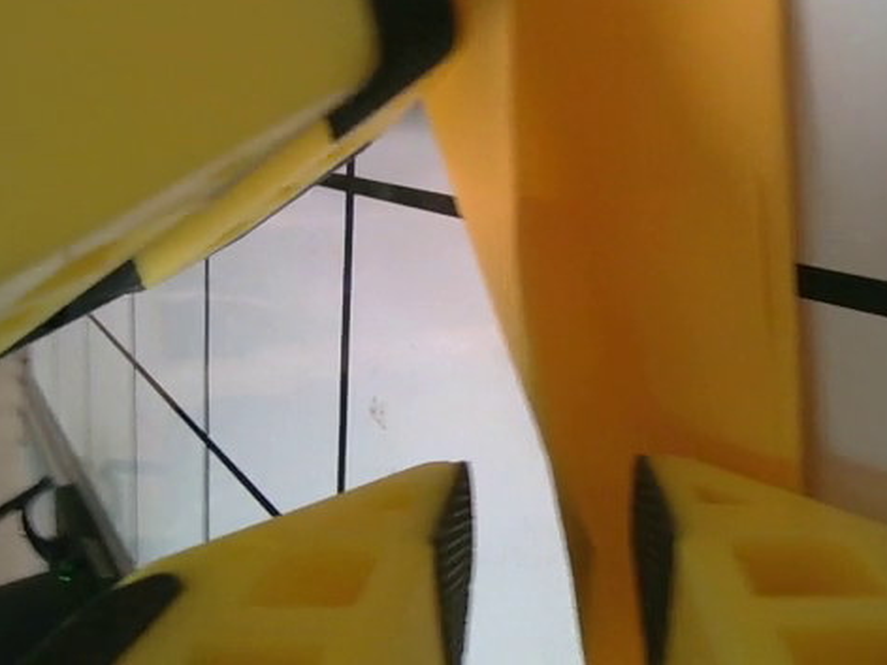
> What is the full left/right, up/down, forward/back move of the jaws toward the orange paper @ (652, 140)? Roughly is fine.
right 0.01 meters, up 0.04 meters, forward 0.03 meters
